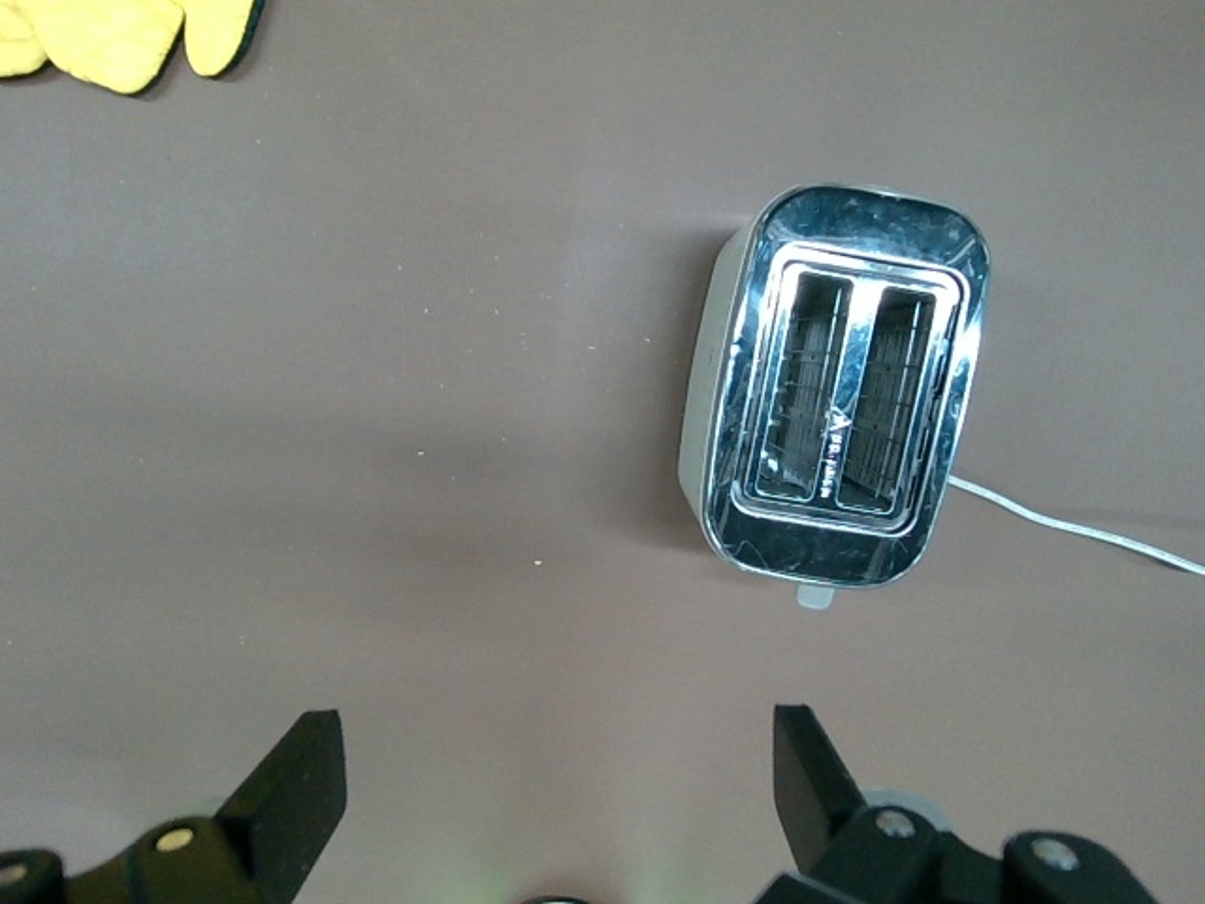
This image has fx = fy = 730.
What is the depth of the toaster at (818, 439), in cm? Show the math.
True size ≈ 24.3 cm
Opposite edges: (790, 578), (870, 191)
Size in the image = √((870 - 790)² + (578 - 191)²) = 395 px
Distance from the camera = focal length · true size / size in the image = 730 · 24.3 / 395 = 44.9 cm
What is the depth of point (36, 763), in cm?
68.5
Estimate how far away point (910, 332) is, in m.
0.463
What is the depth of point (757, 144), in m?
0.599
